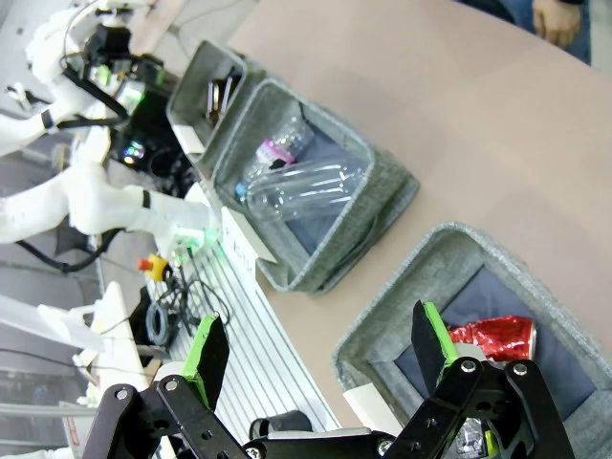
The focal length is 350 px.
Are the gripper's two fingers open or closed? Open, spread apart
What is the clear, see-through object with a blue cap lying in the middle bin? Bottle
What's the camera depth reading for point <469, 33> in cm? approximately 43.3 cm
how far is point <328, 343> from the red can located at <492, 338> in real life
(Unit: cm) approximately 25.0 cm
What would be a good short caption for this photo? A robot gripper hovers near grey fabric bins used to sort items on a table.
